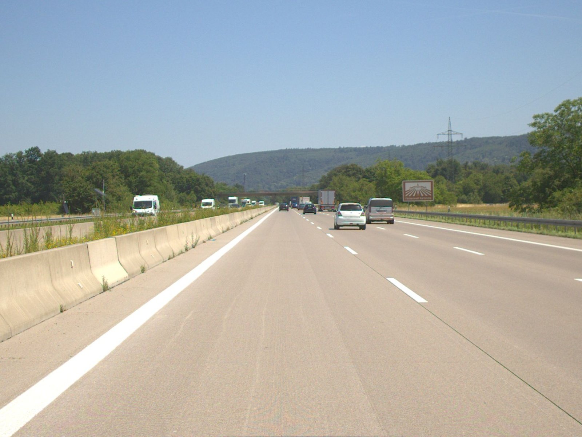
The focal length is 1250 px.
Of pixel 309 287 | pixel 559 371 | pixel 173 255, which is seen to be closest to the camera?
pixel 559 371

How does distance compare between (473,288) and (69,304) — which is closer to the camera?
(69,304)

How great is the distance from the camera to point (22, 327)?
14.0 metres

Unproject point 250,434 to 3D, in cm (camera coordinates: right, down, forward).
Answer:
(-27, 140, 812)

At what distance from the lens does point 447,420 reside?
8.65 metres

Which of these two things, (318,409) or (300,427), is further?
(318,409)

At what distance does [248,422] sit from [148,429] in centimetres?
72

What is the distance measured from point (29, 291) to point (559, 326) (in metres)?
6.51

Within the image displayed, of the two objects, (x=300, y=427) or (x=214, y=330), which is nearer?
(x=300, y=427)

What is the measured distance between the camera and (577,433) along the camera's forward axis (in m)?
8.24

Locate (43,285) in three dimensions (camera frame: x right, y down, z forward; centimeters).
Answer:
(-319, 85, 1606)

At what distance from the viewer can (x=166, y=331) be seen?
14.5 metres

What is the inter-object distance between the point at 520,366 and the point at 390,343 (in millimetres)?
2153

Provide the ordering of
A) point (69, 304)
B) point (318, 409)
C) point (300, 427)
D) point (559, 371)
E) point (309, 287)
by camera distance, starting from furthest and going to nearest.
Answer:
point (309, 287) > point (69, 304) > point (559, 371) > point (318, 409) > point (300, 427)

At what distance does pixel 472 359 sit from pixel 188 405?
12.3 ft

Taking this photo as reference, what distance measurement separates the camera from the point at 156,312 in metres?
16.9

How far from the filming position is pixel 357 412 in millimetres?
8972

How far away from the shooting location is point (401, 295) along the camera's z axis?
20051mm

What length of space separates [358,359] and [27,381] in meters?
3.26

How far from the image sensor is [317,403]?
9394 mm

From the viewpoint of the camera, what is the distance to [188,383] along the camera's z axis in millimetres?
10384

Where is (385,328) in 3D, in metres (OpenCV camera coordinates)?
(1.14, 1.31, 15.01)

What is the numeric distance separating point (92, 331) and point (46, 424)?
6.16 m
